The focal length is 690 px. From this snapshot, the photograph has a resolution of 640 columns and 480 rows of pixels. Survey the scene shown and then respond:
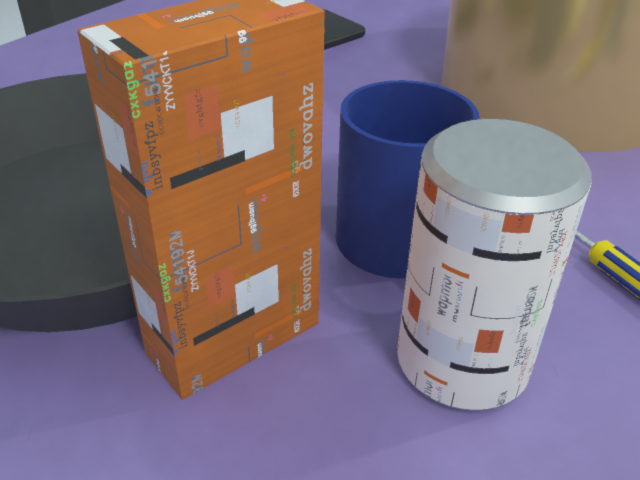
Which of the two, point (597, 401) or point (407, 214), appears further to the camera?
point (407, 214)

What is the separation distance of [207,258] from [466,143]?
116mm

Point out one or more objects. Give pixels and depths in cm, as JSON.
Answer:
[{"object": "can", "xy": [487, 258], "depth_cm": 26.2}, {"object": "mug", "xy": [387, 167], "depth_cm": 35.1}]

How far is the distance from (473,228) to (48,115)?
0.35 m

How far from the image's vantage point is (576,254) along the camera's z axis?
414 millimetres

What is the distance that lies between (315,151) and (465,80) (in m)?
0.28

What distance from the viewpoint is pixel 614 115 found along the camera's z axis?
0.49m

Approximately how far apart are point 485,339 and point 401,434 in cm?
6.2

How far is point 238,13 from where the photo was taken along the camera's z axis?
0.25 m

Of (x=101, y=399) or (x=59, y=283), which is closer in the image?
(x=101, y=399)

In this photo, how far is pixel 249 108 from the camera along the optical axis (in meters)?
0.26

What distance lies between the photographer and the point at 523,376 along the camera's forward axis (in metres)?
0.31

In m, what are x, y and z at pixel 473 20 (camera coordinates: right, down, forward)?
(0.112, -0.161, 0.502)

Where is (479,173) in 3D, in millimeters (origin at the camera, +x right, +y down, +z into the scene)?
(60, -25, 259)

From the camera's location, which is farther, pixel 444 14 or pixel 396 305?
pixel 444 14

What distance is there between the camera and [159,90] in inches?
9.12

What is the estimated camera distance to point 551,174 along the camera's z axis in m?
0.26

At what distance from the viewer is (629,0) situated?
1.426 ft
